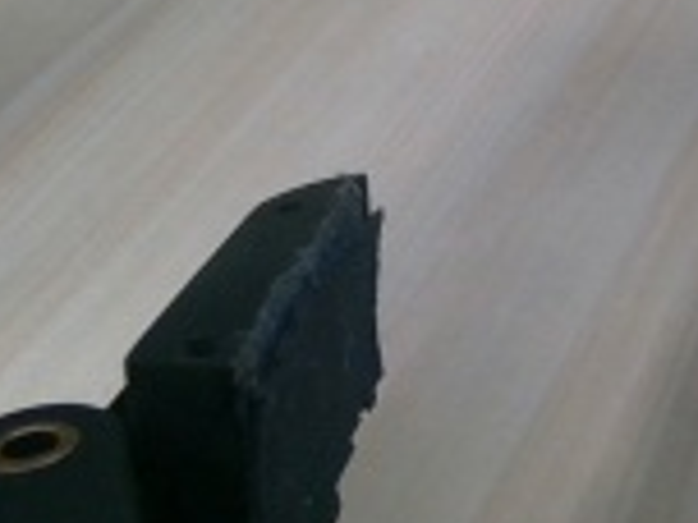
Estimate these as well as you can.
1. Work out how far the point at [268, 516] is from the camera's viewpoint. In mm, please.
About 77 millimeters from the camera.
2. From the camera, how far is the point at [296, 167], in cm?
20.0 centimeters from the camera.
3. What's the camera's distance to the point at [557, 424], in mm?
Its depth is about 165 millimeters.
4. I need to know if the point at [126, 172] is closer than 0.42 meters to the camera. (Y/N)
Y.
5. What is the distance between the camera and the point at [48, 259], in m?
That's 0.196 meters.
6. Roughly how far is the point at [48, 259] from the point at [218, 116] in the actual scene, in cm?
Roughly 4.2 centimeters.
